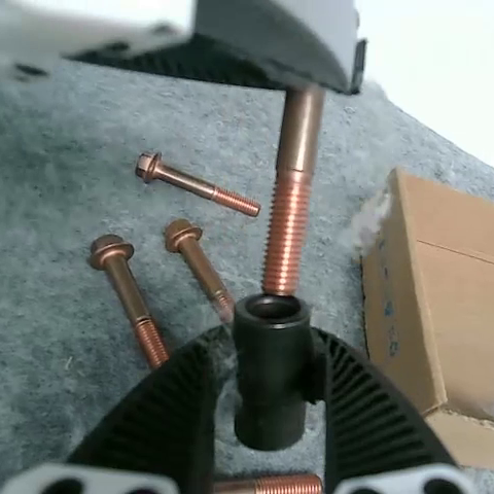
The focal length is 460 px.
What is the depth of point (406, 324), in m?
0.213
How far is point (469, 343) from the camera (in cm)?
28.0
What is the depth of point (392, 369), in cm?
21.3
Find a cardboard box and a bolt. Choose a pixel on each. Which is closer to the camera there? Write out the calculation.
Cardboard box: pixel (489, 298), depth ≈ 31.4 cm
Bolt: pixel (110, 251), depth ≈ 22.1 cm
Comparison: 22.1 < 31.4
Closer to the camera: bolt
